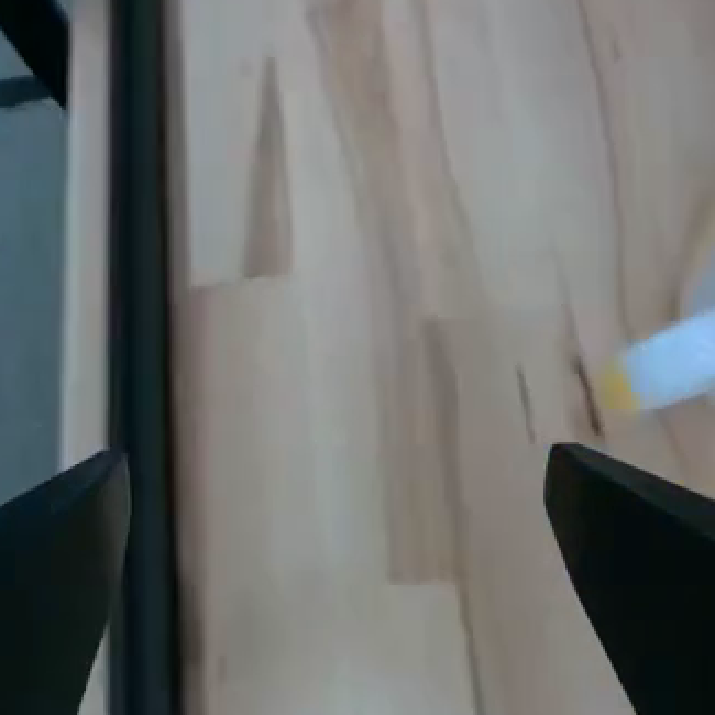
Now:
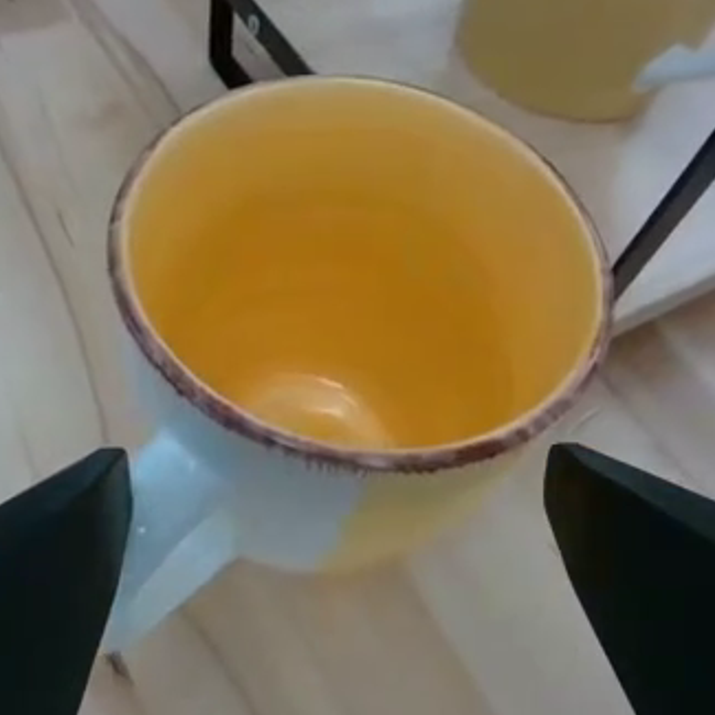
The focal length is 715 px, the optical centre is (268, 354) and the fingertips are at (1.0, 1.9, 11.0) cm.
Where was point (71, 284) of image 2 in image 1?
[616, 129]
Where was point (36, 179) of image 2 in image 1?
[599, 11]
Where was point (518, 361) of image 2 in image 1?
out of view
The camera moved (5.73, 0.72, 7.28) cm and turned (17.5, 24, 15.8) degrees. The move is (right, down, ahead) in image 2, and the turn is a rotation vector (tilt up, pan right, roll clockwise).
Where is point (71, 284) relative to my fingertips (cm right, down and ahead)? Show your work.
Match in image 1: (616, 129)
Lens distortion: small
Corrected for the turn = (616, 129) rotated by (-17.5, -24, -15.8) degrees = (250, 329)
Parallax in x = 250 - 71 = 179 px
Pixels from centre = 250 - 268 = -18 px
Depth = (focal length * move right - pixels from centre * move ahead) / parallax = (715 * 5.73 - (-18) * 7.28) / 179 = (4096.95 - (-131.04)) / 179 = 4227.99 / 179 = 23.6 cm
Right of the camera = (x - centre x) * depth / focal length = (71 - 268) * 23.6 / 715 = -6.5 cm
Down from the camera = (y - centre y) * depth / focal length = (284 - 354) * 23.6 / 715 = -2.3 cm
From the fingertips = (right, down, depth) - fingertips = (-6.5, -2.3, 23.6) - (1.0, 1.9, 11.0) = (-7.5, -4.2, 12.6) cm
Between the fingers? no
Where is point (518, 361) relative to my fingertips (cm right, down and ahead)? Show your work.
Match in image 1: out of view, so can't triangulate
Estimated depth ~ 11.7 cm
Right of the camera = (x - centre x) * depth / focal length = (518 - 268) * 11.7 / 715 = 4.1 cm
Down from the camera = (y - centre y) * depth / focal length = (361 - 354) * 11.7 / 715 = 0.1 cm
From the fingertips = (right, down, depth) - fingertips = (4.1, 0.1, 11.7) - (1.0, 1.9, 11.0) = (3.1, -1.8, 0.7) cm
Between the fingers? maybe
